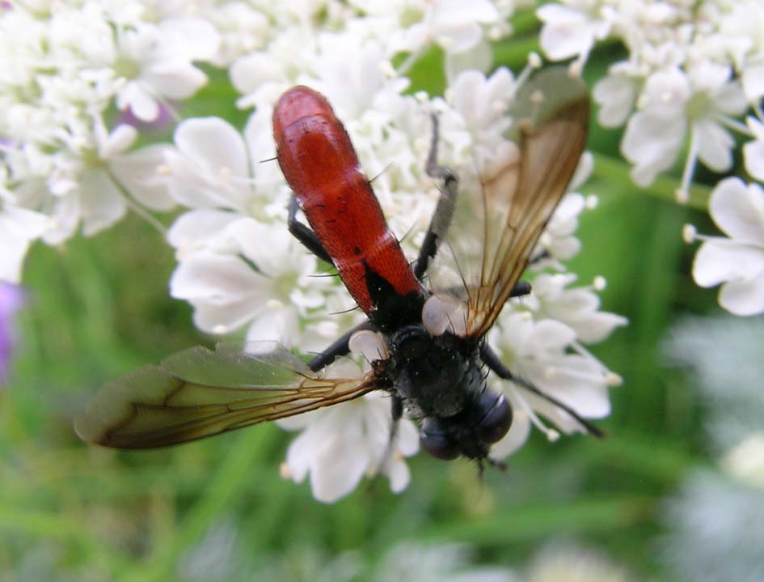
the fly at x=382, y=286 width, estimated - 14 mm
camera depth of the fly at x=382, y=286 - 37 mm
the white flower at x=249, y=281 depth - 40 mm
